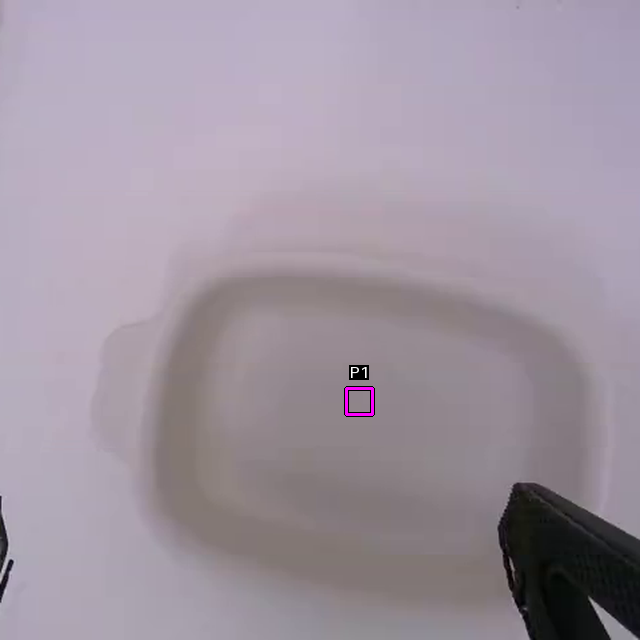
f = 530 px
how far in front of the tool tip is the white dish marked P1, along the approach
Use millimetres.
148 mm

